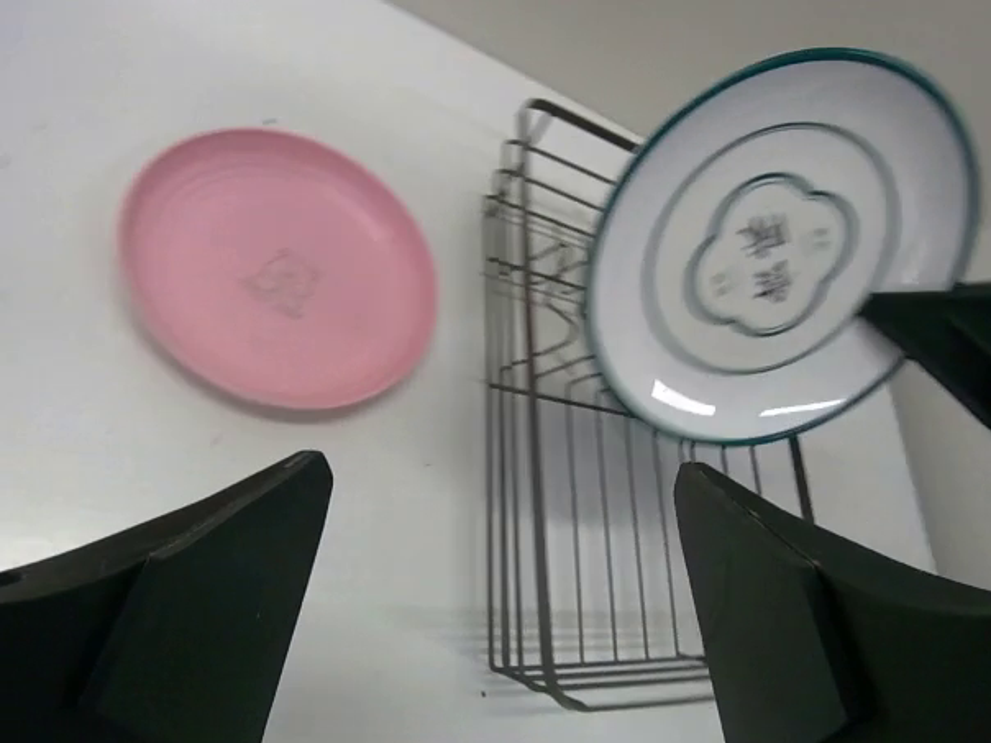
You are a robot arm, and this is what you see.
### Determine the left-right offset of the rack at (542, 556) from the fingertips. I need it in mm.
About 17mm to the right.

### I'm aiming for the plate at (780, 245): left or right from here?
Easy: right.

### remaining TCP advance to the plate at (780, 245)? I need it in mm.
I'd say 155mm.

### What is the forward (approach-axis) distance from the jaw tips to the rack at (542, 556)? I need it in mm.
Roughly 110mm ahead of the tips.

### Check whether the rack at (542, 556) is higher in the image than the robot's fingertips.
No.

